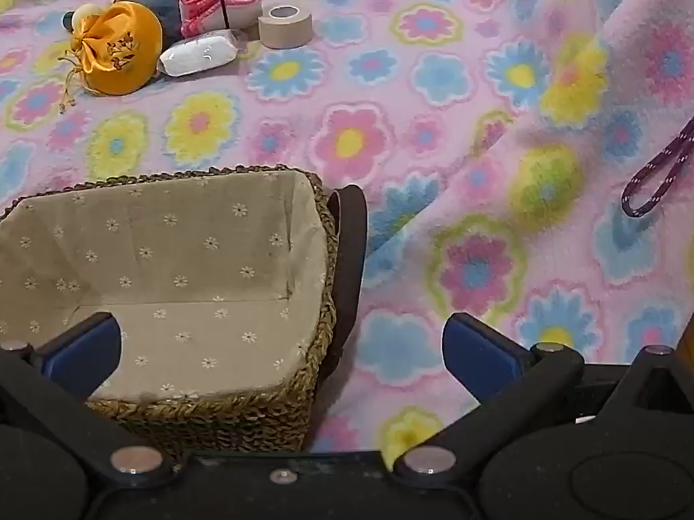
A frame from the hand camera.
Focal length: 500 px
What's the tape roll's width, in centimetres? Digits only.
4.6
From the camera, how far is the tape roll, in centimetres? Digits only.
40.8
